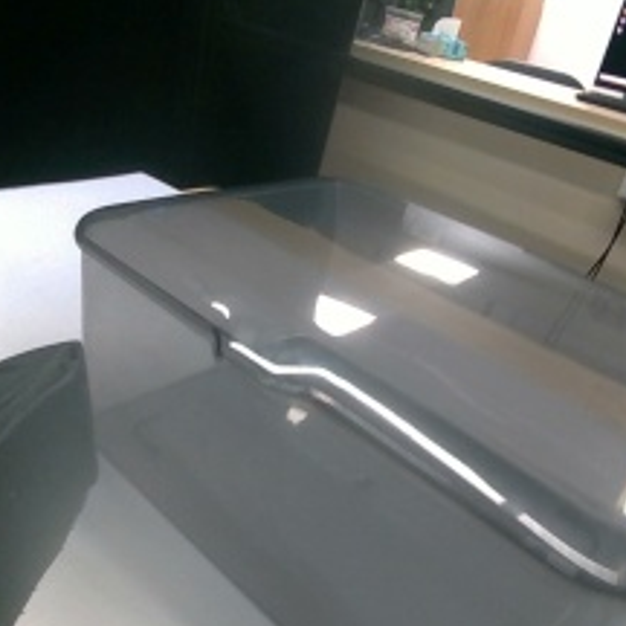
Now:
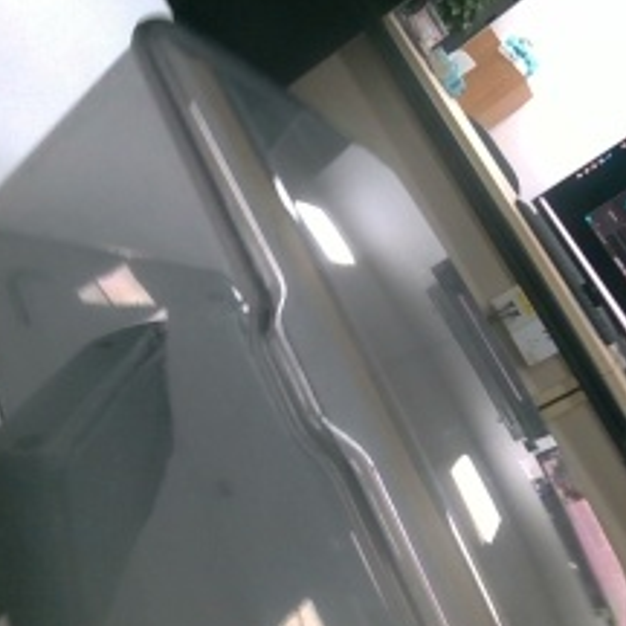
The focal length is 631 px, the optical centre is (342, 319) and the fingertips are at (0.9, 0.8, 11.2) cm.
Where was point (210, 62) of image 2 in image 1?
[143, 212]
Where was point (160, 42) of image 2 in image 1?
[89, 228]
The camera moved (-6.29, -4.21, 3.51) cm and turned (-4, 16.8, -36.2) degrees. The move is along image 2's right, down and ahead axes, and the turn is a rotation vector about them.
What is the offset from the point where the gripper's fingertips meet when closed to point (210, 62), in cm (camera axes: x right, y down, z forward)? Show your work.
Match in image 1: (143, 212)
Lens distortion: small
With the camera's turn undone = (143, 212) rotated by (4, -16.8, 36.2) degrees = (58, -22)
Disparity in x = 58 - 210 = -152 px
Pixels from centre = 58 - 342 = -284 px
Depth = (focal length * move right - pixels from centre * move ahead) / disparity = (631 * (-6.29) - (-284) * 3.51) / (-152) = (-3968.99 - (-996.84)) / (-152) = -2972.15 / (-152) = 19.6 cm
Right of the camera = (x - centre x) * depth / focal length = (210 - 342) * 19.6 / 631 = -4.1 cm
Down from the camera = (y - centre y) * depth / focal length = (62 - 319) * 19.6 / 631 = -8.0 cm
Offset = (right, down, depth) - fingertips = (-4.1, -8.0, 19.6) - (0.9, 0.8, 11.2) = (-5.0, -8.8, 8.4) cm
Is that point where the fingertips would close? no
